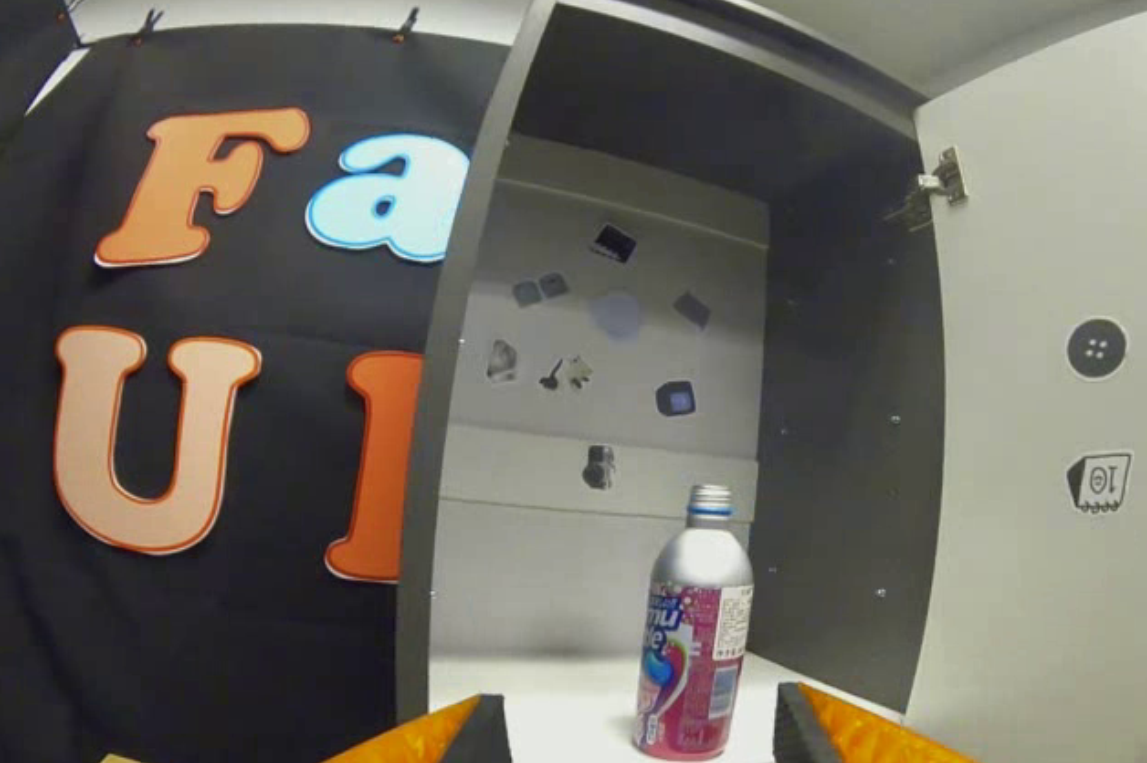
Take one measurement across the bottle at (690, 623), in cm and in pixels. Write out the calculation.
Physical size ≈ 6.3 cm
Edges: (644, 618), (748, 630)
Size in the image = sqrt((748 - 644)^2 + (630 - 618)^2) = 105 px
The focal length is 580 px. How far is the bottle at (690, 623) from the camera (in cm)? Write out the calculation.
Distance = focal length * physical size / size in the image = 580 * 6.3 / 105 = 34.8 cm
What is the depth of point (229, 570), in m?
0.557
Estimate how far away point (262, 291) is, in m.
0.602
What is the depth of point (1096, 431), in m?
0.267
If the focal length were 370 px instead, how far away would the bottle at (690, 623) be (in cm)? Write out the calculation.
Distance = focal length * physical size / size in the image = 370 * 6.3 / 105 = 22.2 cm
